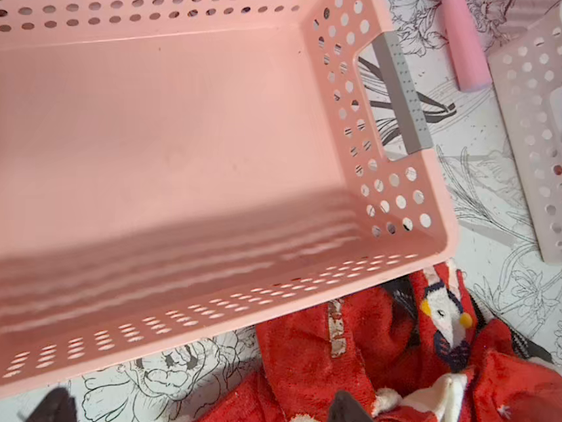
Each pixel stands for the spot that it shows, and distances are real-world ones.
How far is it from the point at (310,105) over to the point at (321,157)? -> Close to 41 mm.
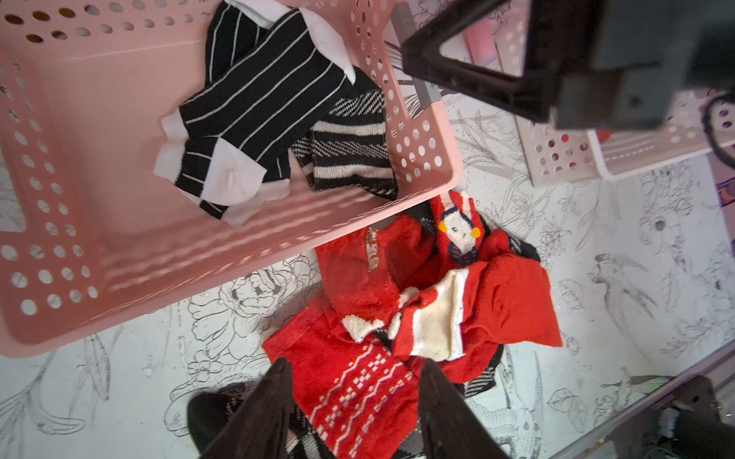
How far is it from the point at (457,223) over to the point at (632,42)? -> Close to 184 mm.
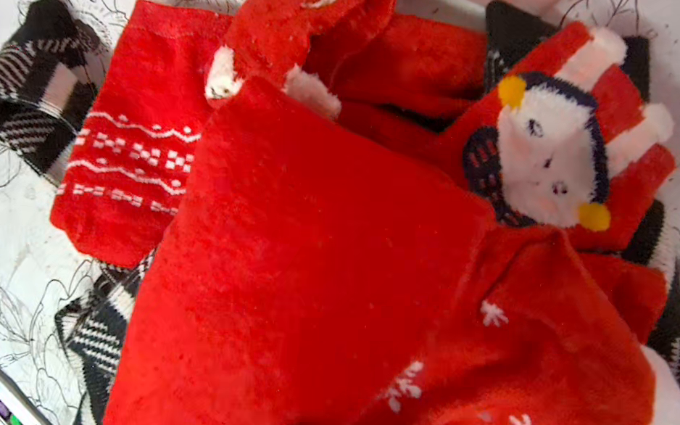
How far is it from the point at (67,41) over to the point at (60,79)? -> Close to 44 mm.
